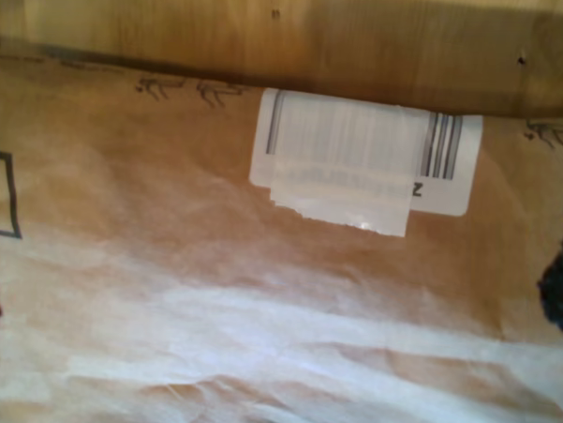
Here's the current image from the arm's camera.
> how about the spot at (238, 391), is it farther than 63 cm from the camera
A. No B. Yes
A
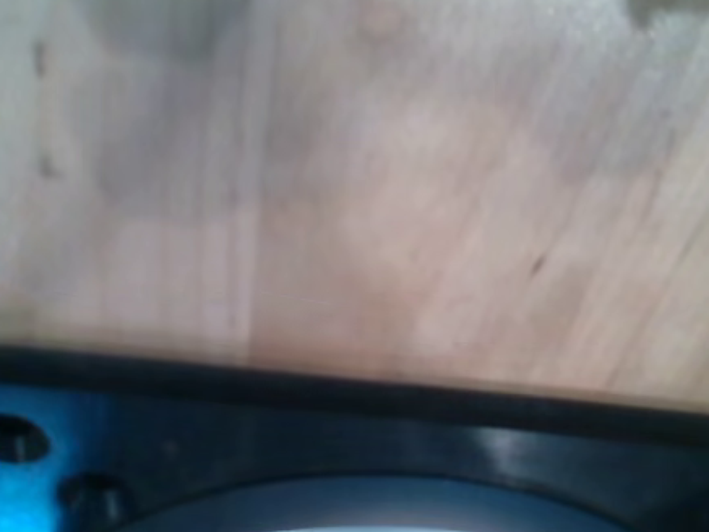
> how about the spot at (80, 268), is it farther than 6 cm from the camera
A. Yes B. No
A
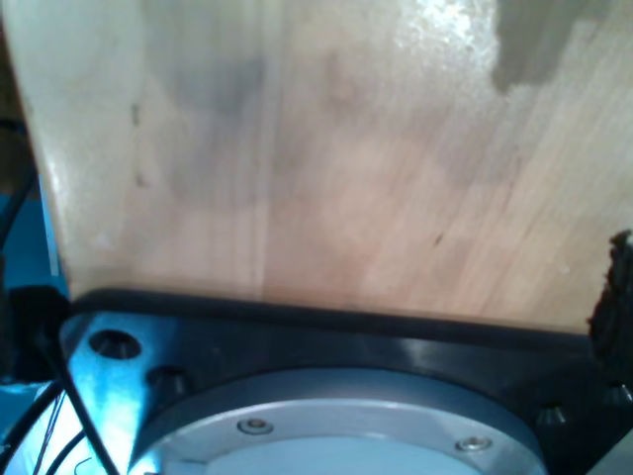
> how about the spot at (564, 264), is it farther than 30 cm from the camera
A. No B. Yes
A
